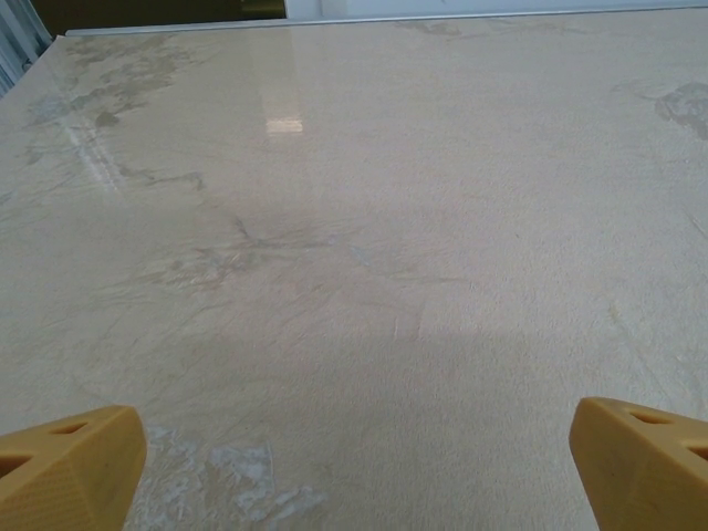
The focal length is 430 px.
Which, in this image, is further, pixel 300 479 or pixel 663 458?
pixel 300 479

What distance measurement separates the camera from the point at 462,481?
0.14 m

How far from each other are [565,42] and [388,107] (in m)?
0.16

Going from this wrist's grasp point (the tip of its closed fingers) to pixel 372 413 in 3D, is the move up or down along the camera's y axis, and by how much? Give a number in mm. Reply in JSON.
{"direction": "down", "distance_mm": 21}

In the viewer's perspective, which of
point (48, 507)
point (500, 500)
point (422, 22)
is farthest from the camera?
point (422, 22)

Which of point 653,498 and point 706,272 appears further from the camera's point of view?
point 706,272

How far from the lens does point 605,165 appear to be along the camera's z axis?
238 millimetres

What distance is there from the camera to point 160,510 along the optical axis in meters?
0.14

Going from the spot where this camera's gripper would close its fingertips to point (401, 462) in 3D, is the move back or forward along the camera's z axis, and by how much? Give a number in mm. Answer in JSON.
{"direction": "forward", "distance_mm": 54}

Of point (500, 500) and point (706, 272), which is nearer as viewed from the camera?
point (500, 500)

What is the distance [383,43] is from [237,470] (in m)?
0.32

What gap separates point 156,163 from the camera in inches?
10.14

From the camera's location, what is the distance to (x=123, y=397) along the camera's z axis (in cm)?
16.7

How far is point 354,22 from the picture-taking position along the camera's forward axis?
1.196ft

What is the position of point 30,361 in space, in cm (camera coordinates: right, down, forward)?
(-13.4, 4.1, 17.9)

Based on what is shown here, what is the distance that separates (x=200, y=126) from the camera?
0.28m

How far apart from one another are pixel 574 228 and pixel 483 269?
54 millimetres

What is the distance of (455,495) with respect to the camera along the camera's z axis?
14.1 cm

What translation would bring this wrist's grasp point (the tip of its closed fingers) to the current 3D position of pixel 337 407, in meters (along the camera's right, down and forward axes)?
(-0.005, 0.020, 0.067)

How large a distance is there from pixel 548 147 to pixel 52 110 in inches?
13.06

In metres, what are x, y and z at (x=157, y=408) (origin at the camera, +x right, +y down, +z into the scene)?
(-0.073, 0.056, 0.164)

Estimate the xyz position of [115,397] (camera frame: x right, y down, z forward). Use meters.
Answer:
(-0.091, 0.053, 0.167)

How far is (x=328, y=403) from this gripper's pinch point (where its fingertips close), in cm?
7.1

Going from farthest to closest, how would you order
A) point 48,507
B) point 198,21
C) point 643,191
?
point 198,21 > point 643,191 > point 48,507

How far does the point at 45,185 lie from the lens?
0.25 metres

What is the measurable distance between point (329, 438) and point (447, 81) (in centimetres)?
25.1

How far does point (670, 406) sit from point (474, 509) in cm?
8.3
